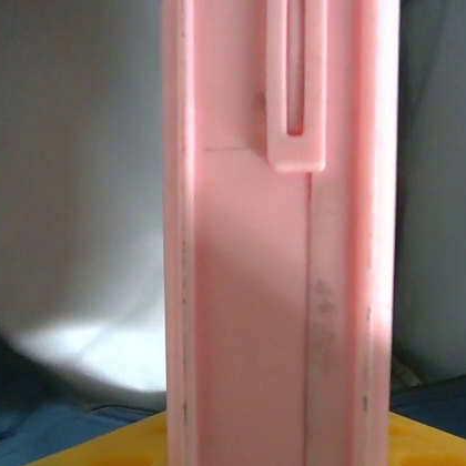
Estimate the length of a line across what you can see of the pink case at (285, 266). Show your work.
Real size ~ 3.0 cm
Edge pixels: (166, 266), (392, 266)
Size in the image = 392 - 166 = 226 px
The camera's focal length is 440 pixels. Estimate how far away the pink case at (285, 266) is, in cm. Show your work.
Depth = focal length * real size / size in the image = 440 * 3.0 / 226 = 5.8 cm
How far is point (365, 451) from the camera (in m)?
0.059
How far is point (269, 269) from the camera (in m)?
0.060
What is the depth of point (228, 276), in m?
0.060
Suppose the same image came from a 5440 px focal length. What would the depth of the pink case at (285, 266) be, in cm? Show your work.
Depth = focal length * real size / size in the image = 5440 * 3.0 / 226 = 72.2 cm
